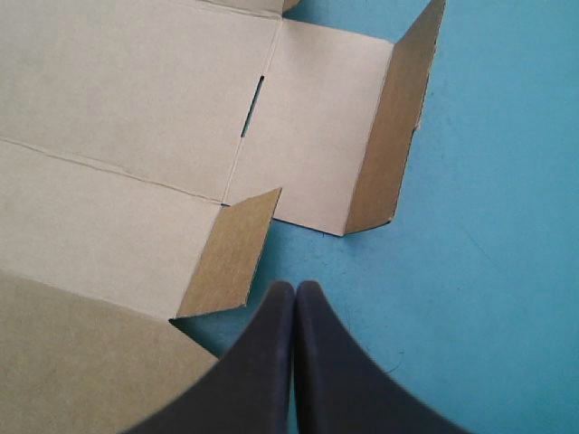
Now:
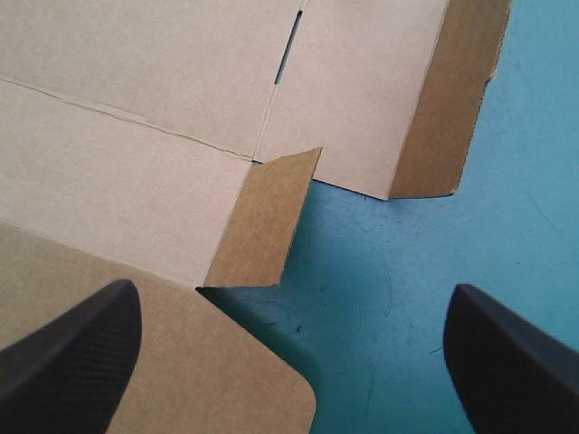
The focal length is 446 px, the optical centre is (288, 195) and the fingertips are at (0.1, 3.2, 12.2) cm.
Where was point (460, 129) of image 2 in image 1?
[395, 170]
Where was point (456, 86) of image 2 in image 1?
[392, 135]
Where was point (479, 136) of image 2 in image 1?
[418, 180]
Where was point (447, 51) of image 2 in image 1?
[385, 108]
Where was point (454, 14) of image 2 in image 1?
[392, 78]
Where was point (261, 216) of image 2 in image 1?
[229, 250]
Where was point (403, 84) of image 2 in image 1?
[351, 136]
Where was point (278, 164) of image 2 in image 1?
[244, 204]
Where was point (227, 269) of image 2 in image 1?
[198, 299]
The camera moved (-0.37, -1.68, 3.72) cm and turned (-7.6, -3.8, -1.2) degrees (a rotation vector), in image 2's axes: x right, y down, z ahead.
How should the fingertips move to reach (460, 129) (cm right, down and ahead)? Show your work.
Match in image 1: (395, 170)
Lens distortion: small
Without the rotation = (395, 170) rotated by (7.6, 3.8, 1.2) degrees = (430, 111)
Parallax in x = 430 - 460 = -30 px
Pixels from centre = 430 - 288 = 142 px
Depth = (focal length · move right - pixels from centre · move ahead) / parallax = (446 · (-0.37) - 142 · 3.72) / (-30) = (-165.02 - 528.24) / (-30) = -693.26 / (-30) = 23.1 cm
Right of the camera = (x - centre x) · depth / focal length = (460 - 288) · 23.1 / 446 = 8.9 cm
Down from the camera = (y - centre y) · depth / focal length = (129 - 195) · 23.1 / 446 = -3.4 cm
From the fingertips = (right, down, depth) - fingertips = (8.9, -3.4, 23.1) - (0.1, 3.2, 12.2) = (8.8, -6.6, 10.9) cm
Between the fingers? no
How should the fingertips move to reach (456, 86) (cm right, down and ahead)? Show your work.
Match in image 1: (392, 135)
Lens distortion: small
Without the rotation = (392, 135) rotated by (7.6, 3.8, 1.2) degrees = (429, 74)
Parallax in x = 429 - 456 = -27 px
Pixels from centre = 429 - 288 = 141 px
Depth = (focal length · move right - pixels from centre · move ahead) / parallax = (446 · (-0.37) - 141 · 3.72) / (-27) = (-165.02 - 524.52) / (-27) = -689.54 / (-27) = 25.5 cm
Right of the camera = (x - centre x) · depth / focal length = (456 - 288) · 25.5 / 446 = 9.6 cm
Down from the camera = (y - centre y) · depth / focal length = (86 - 195) · 25.5 / 446 = -6.2 cm
From the fingertips = (right, down, depth) - fingertips = (9.6, -6.2, 25.5) - (0.1, 3.2, 12.2) = (9.5, -9.4, 13.3) cm
Between the fingers? no
